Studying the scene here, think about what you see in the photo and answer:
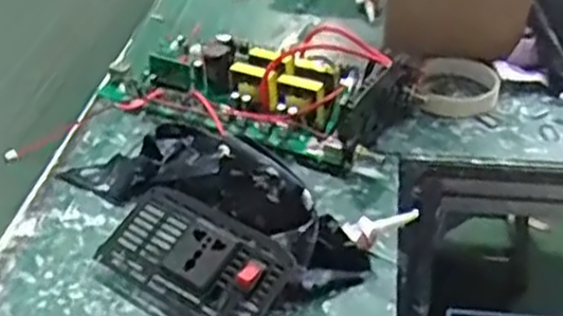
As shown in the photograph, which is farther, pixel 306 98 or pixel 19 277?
pixel 306 98

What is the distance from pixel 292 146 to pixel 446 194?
0.476ft

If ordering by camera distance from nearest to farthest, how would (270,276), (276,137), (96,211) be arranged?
(270,276)
(96,211)
(276,137)

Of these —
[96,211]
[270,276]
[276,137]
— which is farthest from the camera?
[276,137]

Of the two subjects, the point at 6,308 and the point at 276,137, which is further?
the point at 276,137

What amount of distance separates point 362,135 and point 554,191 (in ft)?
0.586

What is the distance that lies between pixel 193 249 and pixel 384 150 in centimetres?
21.7

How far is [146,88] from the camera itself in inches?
28.31

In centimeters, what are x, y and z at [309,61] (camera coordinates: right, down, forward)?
(2.6, -8.8, 70.3)

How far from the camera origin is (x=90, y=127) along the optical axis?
683 mm

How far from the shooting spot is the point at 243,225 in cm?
52.3

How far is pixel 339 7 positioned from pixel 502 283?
0.852 m

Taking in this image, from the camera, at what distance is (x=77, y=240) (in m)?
0.567

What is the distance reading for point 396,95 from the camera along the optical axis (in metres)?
0.666

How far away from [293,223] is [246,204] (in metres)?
0.040

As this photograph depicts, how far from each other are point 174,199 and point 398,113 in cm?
23.6

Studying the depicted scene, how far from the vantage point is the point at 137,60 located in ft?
2.444

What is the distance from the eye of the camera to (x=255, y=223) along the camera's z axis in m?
0.537

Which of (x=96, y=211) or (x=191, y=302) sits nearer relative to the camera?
(x=191, y=302)

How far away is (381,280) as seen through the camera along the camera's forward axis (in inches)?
21.15

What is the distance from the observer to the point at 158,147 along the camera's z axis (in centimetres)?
62.6

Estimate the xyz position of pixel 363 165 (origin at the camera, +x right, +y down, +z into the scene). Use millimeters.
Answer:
(68, 6, 635)

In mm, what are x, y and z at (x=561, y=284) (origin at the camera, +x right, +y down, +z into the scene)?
(597, 271, 1626)
